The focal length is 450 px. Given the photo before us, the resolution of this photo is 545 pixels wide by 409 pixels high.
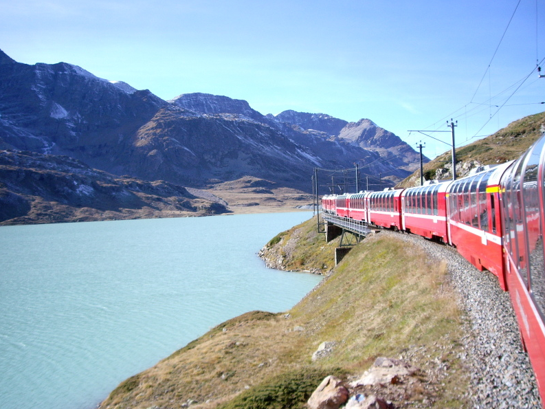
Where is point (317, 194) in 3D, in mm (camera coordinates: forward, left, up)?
(70431, -6968, 1490)

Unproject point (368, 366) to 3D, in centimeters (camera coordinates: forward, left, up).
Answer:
(1139, -243, -407)

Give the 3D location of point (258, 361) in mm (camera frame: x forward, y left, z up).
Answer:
(18129, 577, -6284)

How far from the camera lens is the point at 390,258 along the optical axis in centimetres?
2618

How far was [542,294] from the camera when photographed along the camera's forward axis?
18.1ft

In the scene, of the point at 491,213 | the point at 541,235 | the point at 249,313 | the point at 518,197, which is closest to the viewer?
the point at 541,235

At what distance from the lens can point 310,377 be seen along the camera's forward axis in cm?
1190

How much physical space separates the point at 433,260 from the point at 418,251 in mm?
3319

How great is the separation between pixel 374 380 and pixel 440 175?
7105 cm

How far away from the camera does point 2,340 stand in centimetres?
3118

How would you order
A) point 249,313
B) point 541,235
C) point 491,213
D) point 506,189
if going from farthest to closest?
1. point 249,313
2. point 491,213
3. point 506,189
4. point 541,235

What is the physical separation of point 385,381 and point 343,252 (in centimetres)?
3322

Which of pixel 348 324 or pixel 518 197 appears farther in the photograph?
pixel 348 324

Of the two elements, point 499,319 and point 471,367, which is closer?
point 471,367

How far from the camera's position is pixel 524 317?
7388 millimetres

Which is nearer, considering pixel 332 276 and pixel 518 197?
pixel 518 197

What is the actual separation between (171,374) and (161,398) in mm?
2036

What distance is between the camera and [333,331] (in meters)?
18.8

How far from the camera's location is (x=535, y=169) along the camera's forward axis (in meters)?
6.02

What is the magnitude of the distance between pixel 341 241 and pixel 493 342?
42.0 metres

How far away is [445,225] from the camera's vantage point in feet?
75.4

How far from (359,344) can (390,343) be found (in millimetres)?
2229

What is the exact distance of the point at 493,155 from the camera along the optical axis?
2688 inches
